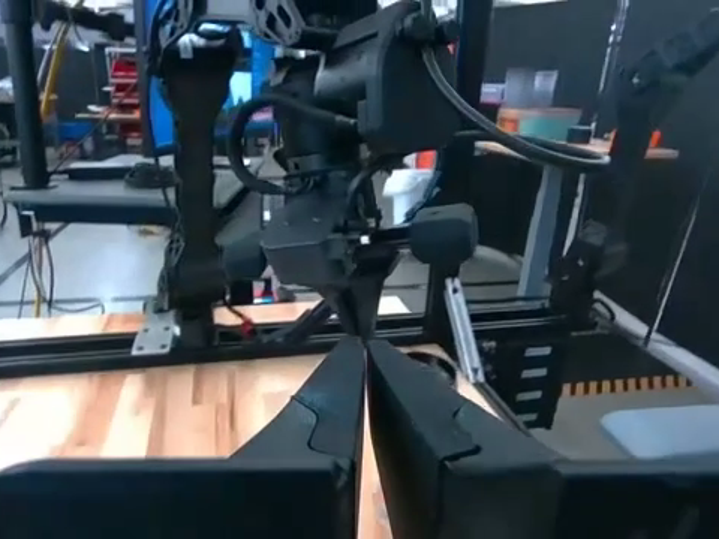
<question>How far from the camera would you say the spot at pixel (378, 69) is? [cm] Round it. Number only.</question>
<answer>25</answer>
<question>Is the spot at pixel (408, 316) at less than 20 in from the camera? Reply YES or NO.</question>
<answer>NO</answer>
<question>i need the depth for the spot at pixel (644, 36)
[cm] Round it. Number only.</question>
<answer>246</answer>
